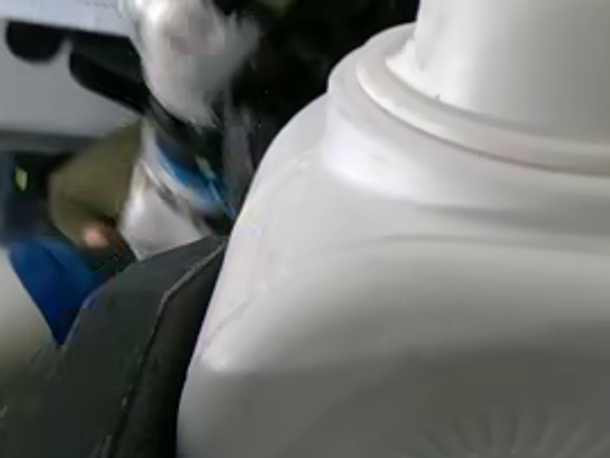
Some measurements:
Depth of the spot at (479,17) from the viewer? (in mm) Number only.
64
What's the depth to the spot at (518,7)? (in mm) Number only.
61
How far would I have to move to get from the spot at (363,316) to the spot at (518,7) in a straight line? (in mm) Number only.
25
